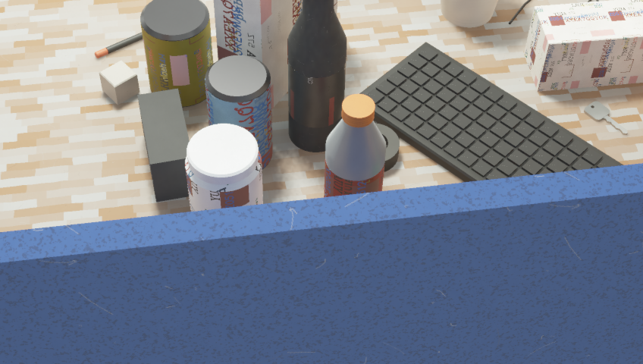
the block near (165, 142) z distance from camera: 1.12 m
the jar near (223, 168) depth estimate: 1.02 m
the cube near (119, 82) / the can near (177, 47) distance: 0.10 m
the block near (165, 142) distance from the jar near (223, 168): 0.12 m
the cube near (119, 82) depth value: 1.21 m
